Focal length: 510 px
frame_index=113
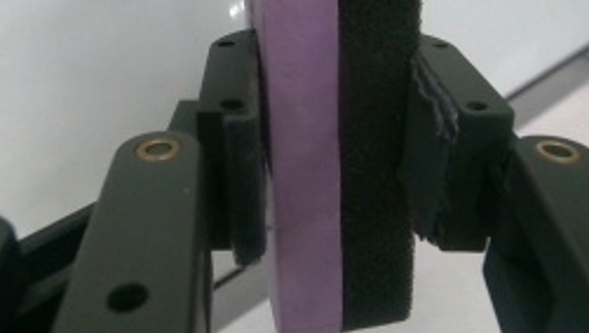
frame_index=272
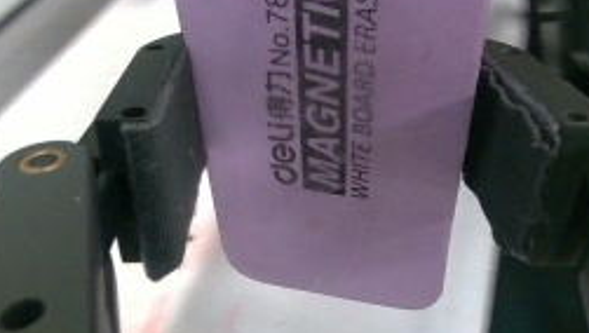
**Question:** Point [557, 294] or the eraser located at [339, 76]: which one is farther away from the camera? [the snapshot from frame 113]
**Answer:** The eraser located at [339, 76].

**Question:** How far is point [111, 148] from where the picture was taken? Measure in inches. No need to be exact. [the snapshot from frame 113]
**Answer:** 6 inches.

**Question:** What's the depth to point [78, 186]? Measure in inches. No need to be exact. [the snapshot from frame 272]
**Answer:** 3 inches.

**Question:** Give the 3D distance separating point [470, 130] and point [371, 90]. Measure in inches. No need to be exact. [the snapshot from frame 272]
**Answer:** 1 inch.

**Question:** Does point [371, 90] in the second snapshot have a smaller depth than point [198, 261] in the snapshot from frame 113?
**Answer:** Nope.

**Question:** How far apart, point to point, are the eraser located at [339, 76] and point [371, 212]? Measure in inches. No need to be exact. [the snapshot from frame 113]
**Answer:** 1 inch.

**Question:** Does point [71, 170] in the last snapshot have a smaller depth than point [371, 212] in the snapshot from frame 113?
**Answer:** Yep.

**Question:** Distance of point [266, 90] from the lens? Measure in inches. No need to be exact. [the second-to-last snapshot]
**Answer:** 4 inches.

